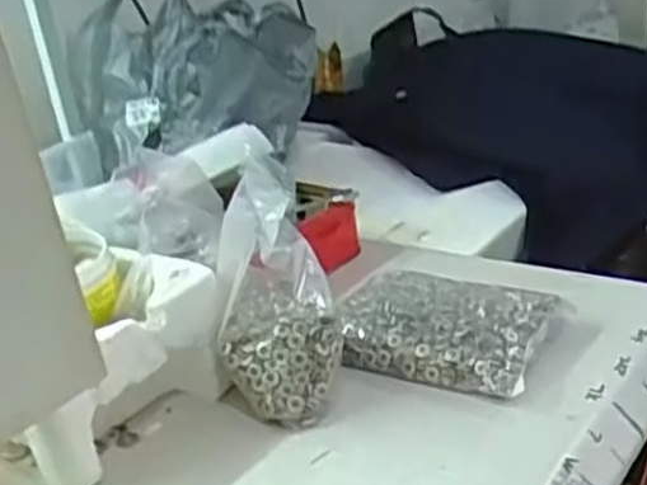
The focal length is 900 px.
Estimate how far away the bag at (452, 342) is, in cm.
69.2
